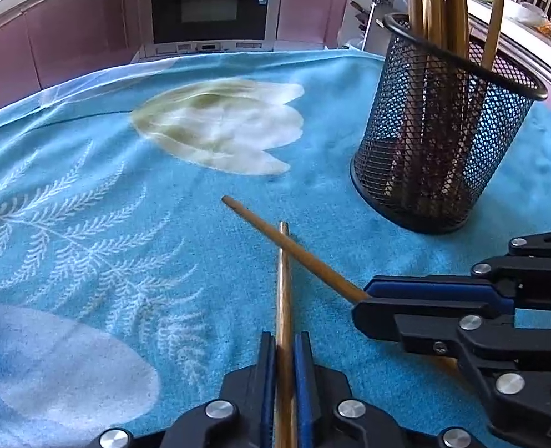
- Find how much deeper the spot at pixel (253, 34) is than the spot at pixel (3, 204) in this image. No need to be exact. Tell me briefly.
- Roughly 193 cm.
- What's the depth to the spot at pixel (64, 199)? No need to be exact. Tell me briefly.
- Roughly 17 cm.
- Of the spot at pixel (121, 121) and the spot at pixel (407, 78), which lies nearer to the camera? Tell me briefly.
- Going with the spot at pixel (407, 78).
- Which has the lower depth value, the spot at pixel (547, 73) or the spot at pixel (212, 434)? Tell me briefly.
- I'd say the spot at pixel (212, 434).
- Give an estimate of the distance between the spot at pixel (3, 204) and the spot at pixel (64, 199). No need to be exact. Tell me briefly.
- Best guess: 5 cm.
